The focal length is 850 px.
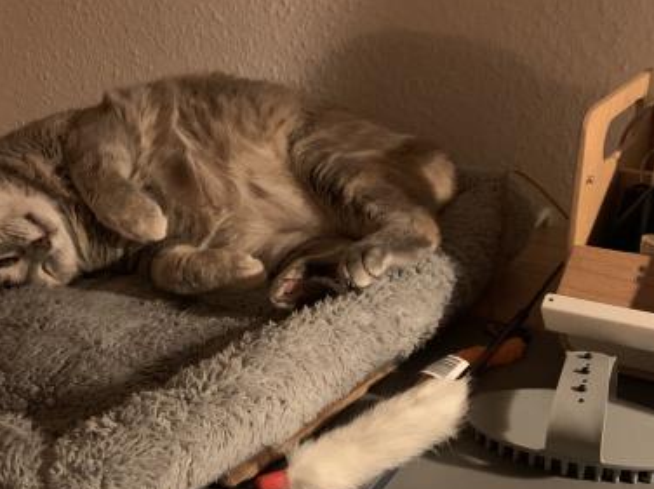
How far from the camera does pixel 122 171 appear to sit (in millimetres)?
1138

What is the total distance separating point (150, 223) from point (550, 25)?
0.56 metres

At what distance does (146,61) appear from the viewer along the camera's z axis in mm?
1443

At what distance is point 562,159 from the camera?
1155 millimetres

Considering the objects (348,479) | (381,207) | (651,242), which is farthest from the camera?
(381,207)

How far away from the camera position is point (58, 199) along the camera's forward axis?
1160 mm

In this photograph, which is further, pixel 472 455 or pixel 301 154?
pixel 301 154

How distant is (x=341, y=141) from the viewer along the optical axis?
112cm

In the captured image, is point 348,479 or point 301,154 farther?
point 301,154

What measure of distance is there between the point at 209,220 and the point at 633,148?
533mm

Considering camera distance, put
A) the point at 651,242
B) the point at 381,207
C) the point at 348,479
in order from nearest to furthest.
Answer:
the point at 348,479 < the point at 651,242 < the point at 381,207

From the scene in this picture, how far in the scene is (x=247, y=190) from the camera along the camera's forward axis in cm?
116

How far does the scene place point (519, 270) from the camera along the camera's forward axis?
110 centimetres

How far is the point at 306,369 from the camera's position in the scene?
730 millimetres

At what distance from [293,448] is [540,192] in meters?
0.59

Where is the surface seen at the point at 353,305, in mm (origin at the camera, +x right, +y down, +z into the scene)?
(26, 59, 823)

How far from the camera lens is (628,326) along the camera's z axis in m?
0.74

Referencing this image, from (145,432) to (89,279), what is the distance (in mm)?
564

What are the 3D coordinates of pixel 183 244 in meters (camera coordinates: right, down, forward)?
(-0.19, 0.00, 1.11)

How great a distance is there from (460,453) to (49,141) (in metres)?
0.76

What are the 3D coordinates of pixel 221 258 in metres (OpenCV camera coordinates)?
(-0.13, 0.02, 1.01)

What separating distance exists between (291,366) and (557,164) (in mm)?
591

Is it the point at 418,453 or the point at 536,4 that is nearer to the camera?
the point at 418,453
